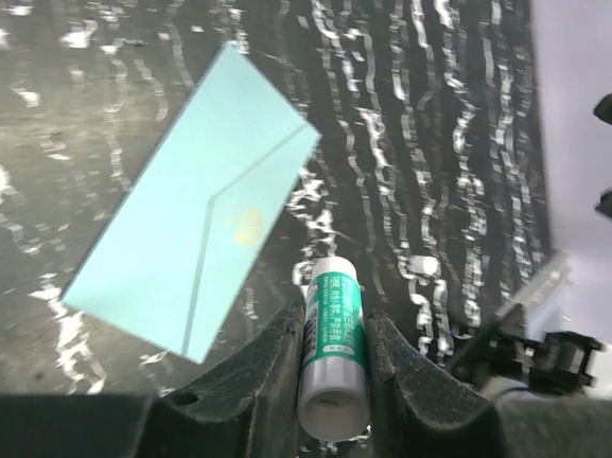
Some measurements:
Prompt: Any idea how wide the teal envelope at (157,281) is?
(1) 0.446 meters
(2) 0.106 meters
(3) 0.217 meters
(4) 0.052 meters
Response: (2) 0.106 meters

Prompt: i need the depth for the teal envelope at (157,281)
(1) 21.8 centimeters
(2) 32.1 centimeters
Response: (2) 32.1 centimeters

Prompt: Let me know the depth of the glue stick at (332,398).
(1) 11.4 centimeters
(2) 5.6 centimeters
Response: (1) 11.4 centimeters

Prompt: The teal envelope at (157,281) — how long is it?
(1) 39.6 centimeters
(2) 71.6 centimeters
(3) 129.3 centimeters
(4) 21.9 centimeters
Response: (4) 21.9 centimeters

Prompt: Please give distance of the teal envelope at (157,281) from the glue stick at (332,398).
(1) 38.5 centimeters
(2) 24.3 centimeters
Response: (2) 24.3 centimeters

